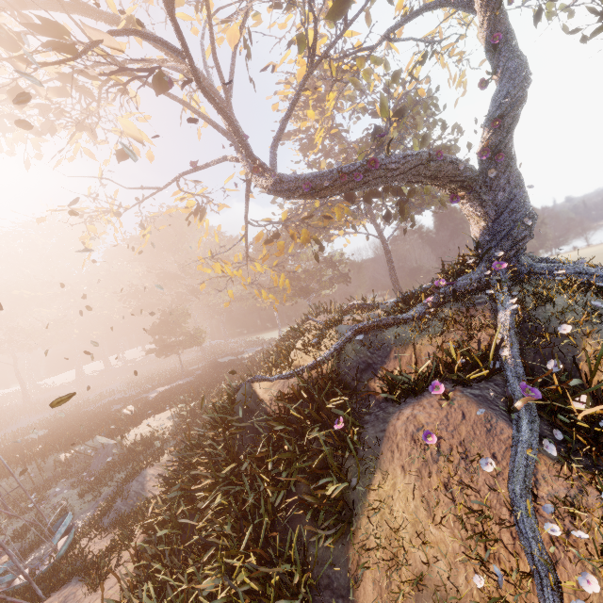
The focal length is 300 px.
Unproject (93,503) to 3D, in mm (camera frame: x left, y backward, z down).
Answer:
(9658, -14016, 9395)

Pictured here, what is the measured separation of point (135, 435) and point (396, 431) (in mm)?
19178

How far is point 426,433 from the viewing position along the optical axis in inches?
218

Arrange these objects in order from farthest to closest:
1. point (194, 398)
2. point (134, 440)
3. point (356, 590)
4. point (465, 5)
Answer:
point (194, 398), point (134, 440), point (465, 5), point (356, 590)

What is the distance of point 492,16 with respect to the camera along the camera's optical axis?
10.1m

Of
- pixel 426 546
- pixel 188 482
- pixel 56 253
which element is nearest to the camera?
pixel 426 546

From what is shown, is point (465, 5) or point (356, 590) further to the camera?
point (465, 5)

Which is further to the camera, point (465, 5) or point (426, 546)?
point (465, 5)

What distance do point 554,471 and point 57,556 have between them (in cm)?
1440

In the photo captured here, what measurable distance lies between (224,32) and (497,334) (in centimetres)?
2135

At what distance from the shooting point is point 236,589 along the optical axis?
5.87 m

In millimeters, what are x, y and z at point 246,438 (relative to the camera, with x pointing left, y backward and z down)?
(1551, -8484, 3858)

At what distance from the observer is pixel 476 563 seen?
433 centimetres

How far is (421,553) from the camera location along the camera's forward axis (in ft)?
16.4

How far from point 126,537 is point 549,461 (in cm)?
1253

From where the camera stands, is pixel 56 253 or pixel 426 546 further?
pixel 56 253

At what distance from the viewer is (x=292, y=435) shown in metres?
8.12

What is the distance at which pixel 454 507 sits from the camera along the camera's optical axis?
509 cm

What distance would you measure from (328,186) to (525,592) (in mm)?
10447

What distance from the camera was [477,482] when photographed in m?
5.16

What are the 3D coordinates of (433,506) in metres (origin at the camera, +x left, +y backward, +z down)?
(-2.30, -5.25, 3.57)

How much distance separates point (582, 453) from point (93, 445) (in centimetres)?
2488

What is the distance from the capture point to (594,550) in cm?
370
